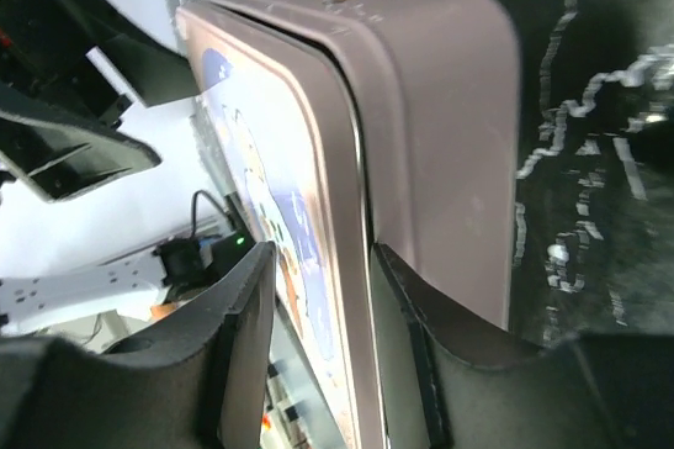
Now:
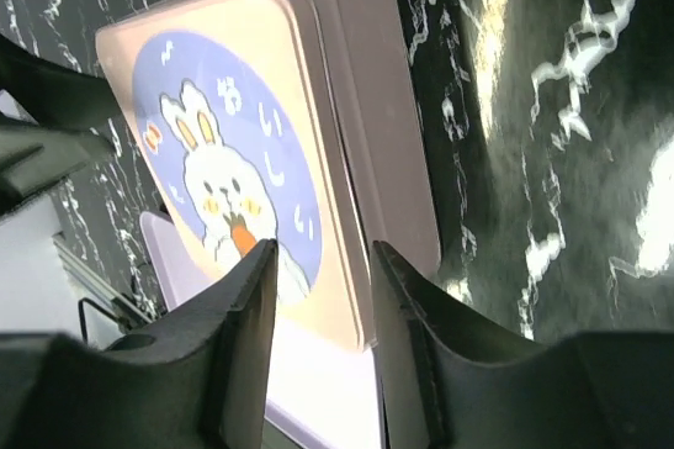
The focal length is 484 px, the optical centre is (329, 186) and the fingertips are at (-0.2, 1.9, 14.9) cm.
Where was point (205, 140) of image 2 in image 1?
[257, 173]
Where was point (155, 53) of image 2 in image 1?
[215, 66]
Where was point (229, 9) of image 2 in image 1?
[260, 75]
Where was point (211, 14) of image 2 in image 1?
[252, 67]
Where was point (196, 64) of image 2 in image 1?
[243, 105]
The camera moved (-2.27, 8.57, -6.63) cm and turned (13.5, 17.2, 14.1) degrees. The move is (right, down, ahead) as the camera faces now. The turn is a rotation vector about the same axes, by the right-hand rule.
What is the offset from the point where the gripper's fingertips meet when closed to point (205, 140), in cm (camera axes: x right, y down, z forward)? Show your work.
Same point in image 1: (257, 173)
Lens distortion: small
Corrected for the turn = (257, 173) rotated by (-13.5, -17.2, -14.1) degrees = (107, 333)
Parallax in y = 333 - 140 = 193 px
Pixels from centre = 333 - 186 = 147 px
Depth = (focal length * move down - pixels from centre * move ahead) / parallax = (484 * 8.57 - 147 * (-6.63)) / 193 = (4147.88 - (-974.61)) / 193 = 5122.49 / 193 = 26.5 cm
Right of the camera = (x - centre x) * depth / focal length = (205 - 329) * 26.5 / 484 = -6.8 cm
Down from the camera = (y - centre y) * depth / focal length = (140 - 186) * 26.5 / 484 = -2.5 cm
Offset = (right, down, depth) - fingertips = (-6.8, -2.5, 26.5) - (-0.2, 1.9, 14.9) = (-6.6, -4.4, 11.6) cm
Between the fingers? no
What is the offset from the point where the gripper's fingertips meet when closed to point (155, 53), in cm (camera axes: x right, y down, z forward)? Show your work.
Same point in image 1: (215, 66)
Lens distortion: small
Corrected for the turn = (215, 66) rotated by (-13.5, -17.2, -14.1) degrees = (35, 228)
Parallax in y = 228 - 53 = 175 px
Pixels from centre = 228 - 186 = 42 px
Depth = (focal length * move down - pixels from centre * move ahead) / parallax = (484 * 8.57 - 42 * (-6.63)) / 175 = (4147.88 - (-278.46)) / 175 = 4426.34 / 175 = 25.3 cm
Right of the camera = (x - centre x) * depth / focal length = (155 - 329) * 25.3 / 484 = -9.1 cm
Down from the camera = (y - centre y) * depth / focal length = (53 - 186) * 25.3 / 484 = -7.0 cm
Offset = (right, down, depth) - fingertips = (-9.1, -7.0, 25.3) - (-0.2, 1.9, 14.9) = (-8.9, -8.9, 10.4) cm
Between the fingers? no
